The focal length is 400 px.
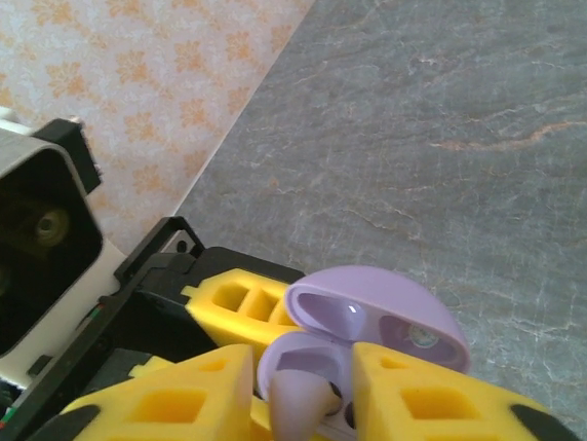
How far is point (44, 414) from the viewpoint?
10.8 centimetres

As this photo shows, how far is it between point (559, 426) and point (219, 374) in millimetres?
55

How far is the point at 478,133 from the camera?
385 mm

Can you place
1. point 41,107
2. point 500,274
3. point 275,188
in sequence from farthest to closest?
point 41,107
point 275,188
point 500,274

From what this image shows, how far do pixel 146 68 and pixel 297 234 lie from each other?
38.5cm

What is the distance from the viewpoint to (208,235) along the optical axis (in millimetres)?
588

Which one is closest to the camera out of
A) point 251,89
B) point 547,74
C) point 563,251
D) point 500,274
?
point 563,251

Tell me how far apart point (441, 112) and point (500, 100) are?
0.058m

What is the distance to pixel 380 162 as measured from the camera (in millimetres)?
446

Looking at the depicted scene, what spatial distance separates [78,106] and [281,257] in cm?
39.6

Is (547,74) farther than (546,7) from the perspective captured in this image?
No

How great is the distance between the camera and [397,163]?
16.93 inches

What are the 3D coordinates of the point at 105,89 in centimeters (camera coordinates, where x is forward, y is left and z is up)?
(61.3, 28.9, 20.0)

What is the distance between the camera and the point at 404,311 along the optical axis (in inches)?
3.50

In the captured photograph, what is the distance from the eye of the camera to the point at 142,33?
61.1cm

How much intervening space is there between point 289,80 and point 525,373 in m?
0.499

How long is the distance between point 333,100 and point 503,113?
8.93 inches

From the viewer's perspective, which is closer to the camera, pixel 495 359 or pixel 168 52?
pixel 495 359

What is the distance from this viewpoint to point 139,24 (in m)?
0.604

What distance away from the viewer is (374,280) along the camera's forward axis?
0.316 ft

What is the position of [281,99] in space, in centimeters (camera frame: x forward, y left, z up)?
(61.4, 1.8, 18.7)

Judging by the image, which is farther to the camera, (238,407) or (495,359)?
(495,359)

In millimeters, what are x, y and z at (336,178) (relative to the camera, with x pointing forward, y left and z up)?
(478, -51, 50)
